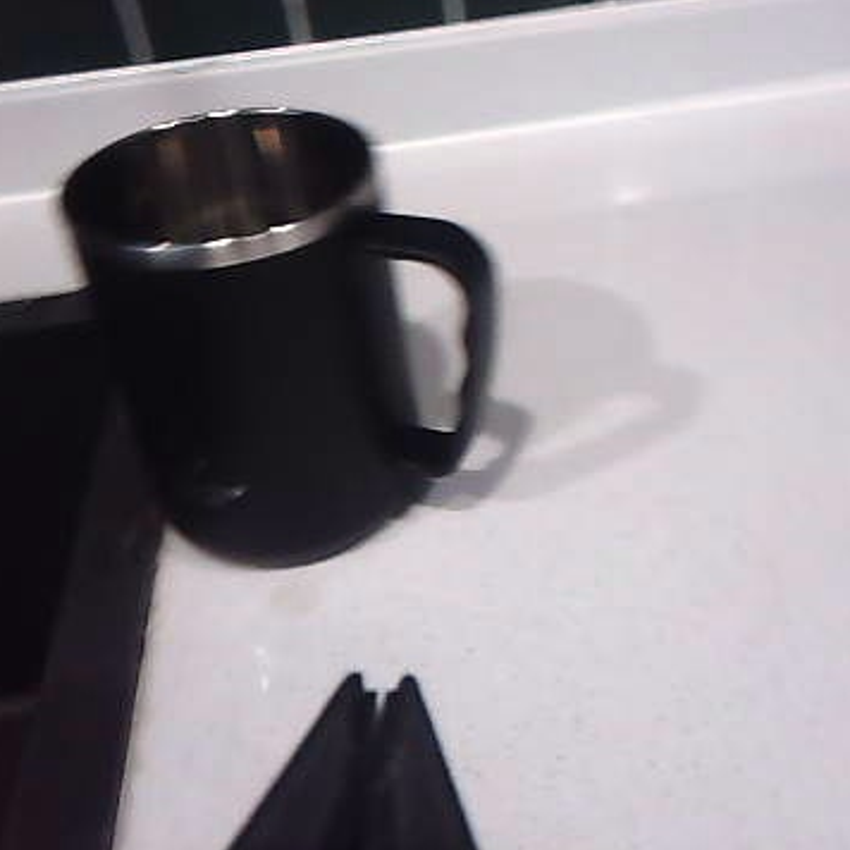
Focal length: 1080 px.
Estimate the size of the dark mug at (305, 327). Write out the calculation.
True size ≈ 12.9 cm
Edges: (234, 113), (372, 528)
Size in the image = √((372 - 234)² + (528 - 113)²) = 437 px
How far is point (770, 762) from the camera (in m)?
0.25
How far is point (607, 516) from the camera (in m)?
0.32
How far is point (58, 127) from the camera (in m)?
0.53
